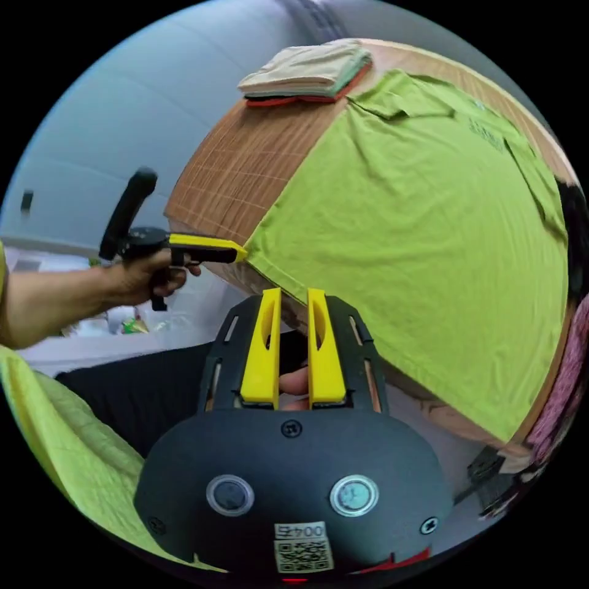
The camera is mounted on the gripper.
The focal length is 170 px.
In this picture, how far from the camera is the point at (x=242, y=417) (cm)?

~5 centimeters

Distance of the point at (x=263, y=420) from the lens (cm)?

~5 centimeters

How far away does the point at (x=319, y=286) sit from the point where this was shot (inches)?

~11 inches

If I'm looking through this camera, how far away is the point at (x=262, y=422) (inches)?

~2 inches

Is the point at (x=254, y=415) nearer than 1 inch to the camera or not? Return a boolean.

false

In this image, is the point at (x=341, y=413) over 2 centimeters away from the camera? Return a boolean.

true

